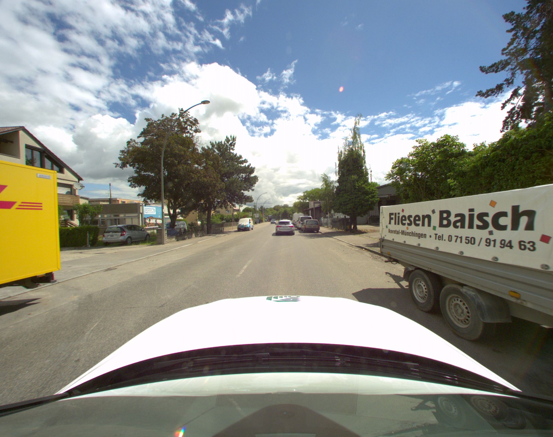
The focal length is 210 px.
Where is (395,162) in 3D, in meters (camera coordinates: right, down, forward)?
(6.50, -3.04, 11.67)

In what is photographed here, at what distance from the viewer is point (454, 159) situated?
7.84 m

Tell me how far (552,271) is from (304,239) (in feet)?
45.3

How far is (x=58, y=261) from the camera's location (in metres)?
4.53

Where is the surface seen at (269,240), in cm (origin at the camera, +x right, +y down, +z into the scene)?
(-81, 166, 1515)

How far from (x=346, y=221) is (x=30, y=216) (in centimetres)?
2036

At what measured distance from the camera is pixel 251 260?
25.3 feet

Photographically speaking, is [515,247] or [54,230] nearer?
[515,247]

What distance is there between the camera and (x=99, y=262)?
8691mm

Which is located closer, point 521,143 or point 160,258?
point 521,143

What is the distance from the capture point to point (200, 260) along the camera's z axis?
8.33 metres

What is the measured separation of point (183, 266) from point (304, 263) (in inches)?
164

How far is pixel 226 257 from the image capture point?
28.0 ft

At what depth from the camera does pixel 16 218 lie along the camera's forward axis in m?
3.84

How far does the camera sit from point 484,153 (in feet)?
19.4

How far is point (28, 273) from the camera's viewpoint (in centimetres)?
398

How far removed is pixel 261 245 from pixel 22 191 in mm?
9291

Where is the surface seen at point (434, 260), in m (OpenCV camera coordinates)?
(2.25, 0.62, 3.02)

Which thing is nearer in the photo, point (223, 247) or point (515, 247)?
point (515, 247)

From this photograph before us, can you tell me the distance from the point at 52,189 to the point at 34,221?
29.6 inches

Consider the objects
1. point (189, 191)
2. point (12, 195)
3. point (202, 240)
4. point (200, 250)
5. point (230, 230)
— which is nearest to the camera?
point (12, 195)

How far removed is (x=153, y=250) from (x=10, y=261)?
8702mm

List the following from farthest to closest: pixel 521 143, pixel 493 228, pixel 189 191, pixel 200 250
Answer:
1. pixel 189 191
2. pixel 200 250
3. pixel 521 143
4. pixel 493 228
